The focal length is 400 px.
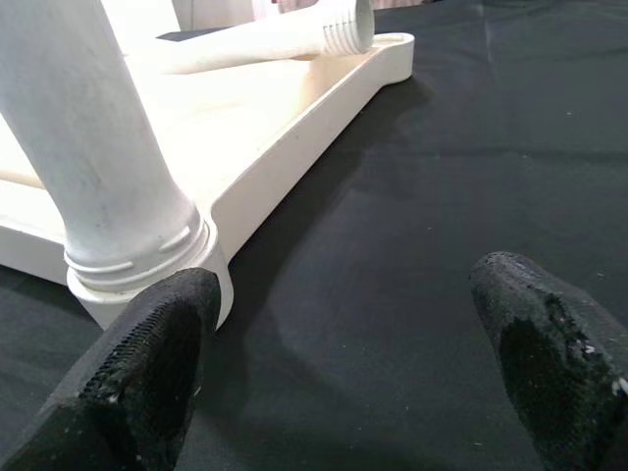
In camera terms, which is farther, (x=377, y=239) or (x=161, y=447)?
(x=377, y=239)

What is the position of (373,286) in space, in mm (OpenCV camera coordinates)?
(28, 25, 187)

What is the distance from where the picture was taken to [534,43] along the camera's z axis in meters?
0.446

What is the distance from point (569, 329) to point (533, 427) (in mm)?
24

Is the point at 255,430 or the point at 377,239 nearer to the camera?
the point at 255,430

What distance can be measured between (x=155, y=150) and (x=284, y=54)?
23.2 centimetres

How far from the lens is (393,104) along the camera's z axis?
0.350 m

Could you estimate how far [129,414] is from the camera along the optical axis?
2.41 inches

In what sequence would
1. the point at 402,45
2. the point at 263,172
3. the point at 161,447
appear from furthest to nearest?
the point at 402,45 → the point at 263,172 → the point at 161,447

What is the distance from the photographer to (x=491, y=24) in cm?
54.7

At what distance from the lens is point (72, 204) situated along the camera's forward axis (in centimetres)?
12.4

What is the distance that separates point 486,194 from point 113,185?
19.4cm

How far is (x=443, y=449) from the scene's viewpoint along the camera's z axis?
0.126 m

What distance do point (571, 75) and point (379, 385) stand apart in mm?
356

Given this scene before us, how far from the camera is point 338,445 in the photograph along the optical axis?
132 millimetres

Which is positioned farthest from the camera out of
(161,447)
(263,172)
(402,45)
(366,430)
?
(402,45)

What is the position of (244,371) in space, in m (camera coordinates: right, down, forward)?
(-0.028, 0.056, 0.158)

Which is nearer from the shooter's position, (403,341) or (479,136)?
(403,341)

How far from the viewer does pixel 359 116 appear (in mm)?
337

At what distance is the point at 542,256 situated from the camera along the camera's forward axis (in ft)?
0.607

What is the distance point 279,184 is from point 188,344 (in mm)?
162

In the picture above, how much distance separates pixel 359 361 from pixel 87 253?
0.347 feet

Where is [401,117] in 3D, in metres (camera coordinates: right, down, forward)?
(0.073, -0.095, 0.327)
